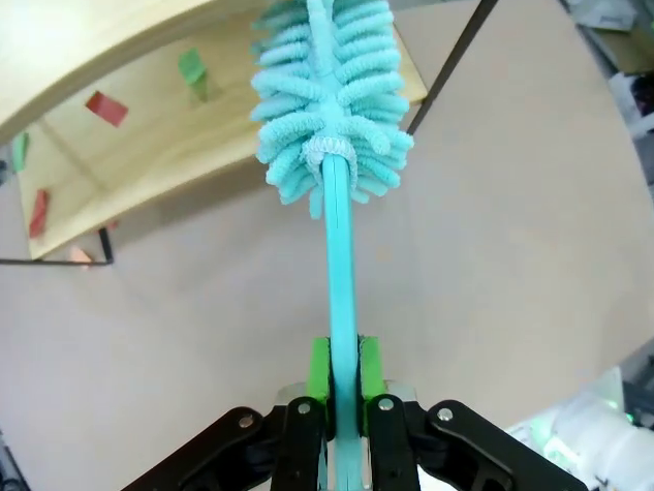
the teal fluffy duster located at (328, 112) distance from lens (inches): 5
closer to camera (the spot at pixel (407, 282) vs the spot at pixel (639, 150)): spot at pixel (407, 282)
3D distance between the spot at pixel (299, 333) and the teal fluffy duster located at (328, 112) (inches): 14
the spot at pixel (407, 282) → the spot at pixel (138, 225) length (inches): 14
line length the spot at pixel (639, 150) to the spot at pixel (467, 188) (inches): 68
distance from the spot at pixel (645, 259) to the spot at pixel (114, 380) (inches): 32
